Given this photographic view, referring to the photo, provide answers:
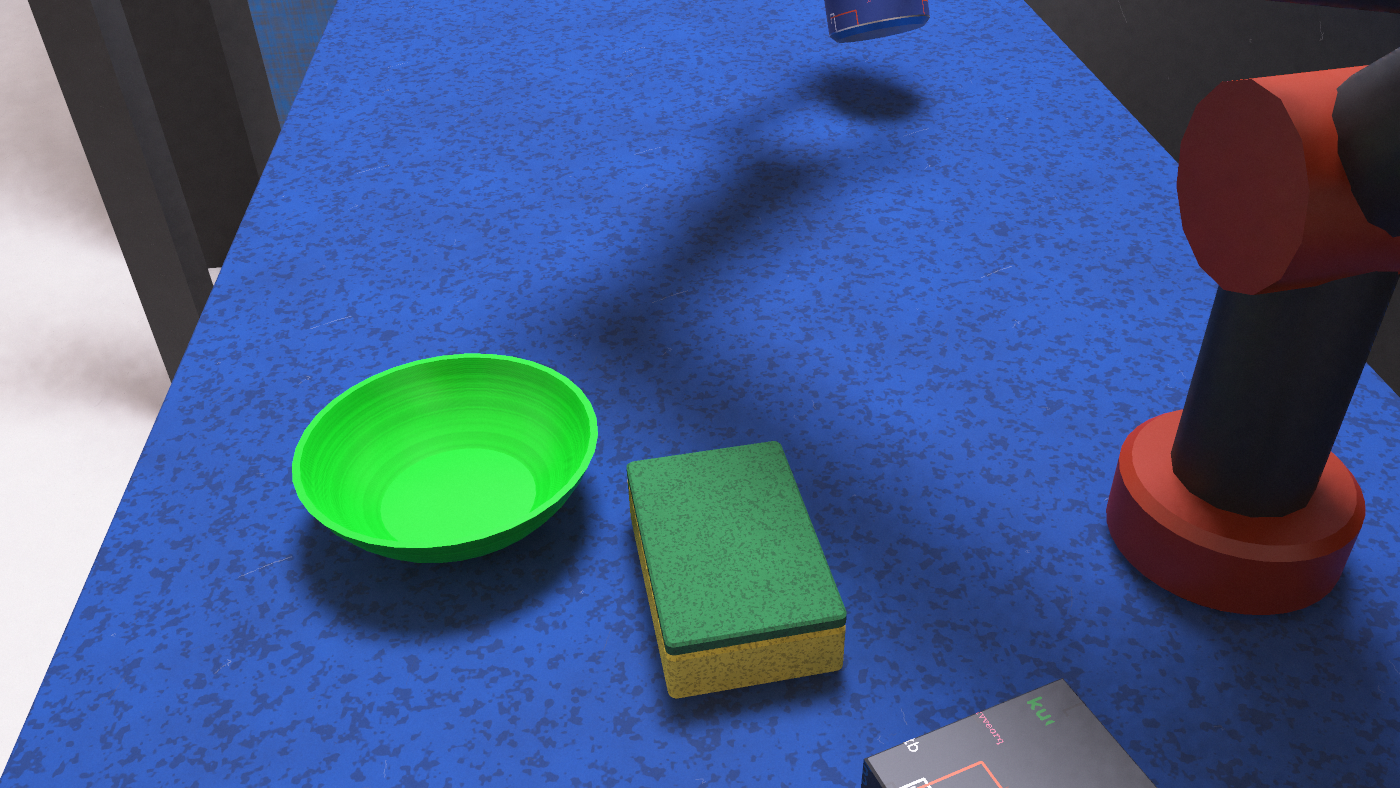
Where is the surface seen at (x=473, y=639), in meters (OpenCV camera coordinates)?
(-0.083, 0.090, 0.428)

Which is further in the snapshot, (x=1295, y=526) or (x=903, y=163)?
(x=903, y=163)

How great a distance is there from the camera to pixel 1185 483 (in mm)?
431

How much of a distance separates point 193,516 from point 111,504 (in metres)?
1.396

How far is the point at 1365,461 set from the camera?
49.3cm

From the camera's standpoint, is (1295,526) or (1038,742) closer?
(1038,742)

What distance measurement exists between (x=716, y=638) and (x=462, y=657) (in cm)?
9.8

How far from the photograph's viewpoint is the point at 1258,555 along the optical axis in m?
0.407

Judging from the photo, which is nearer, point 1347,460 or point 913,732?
point 913,732

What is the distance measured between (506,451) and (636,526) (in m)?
0.087

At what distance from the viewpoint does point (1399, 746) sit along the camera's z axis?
382 millimetres

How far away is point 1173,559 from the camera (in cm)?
42.4

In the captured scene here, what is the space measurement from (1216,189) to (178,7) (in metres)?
1.966

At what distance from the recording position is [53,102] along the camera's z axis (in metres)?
2.901

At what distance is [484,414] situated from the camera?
512 mm

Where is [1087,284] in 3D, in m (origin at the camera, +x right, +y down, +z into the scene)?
(0.201, -0.057, 0.608)

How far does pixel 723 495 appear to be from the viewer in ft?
1.453

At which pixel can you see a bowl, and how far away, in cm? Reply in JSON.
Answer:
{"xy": [446, 456], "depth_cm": 50.5}
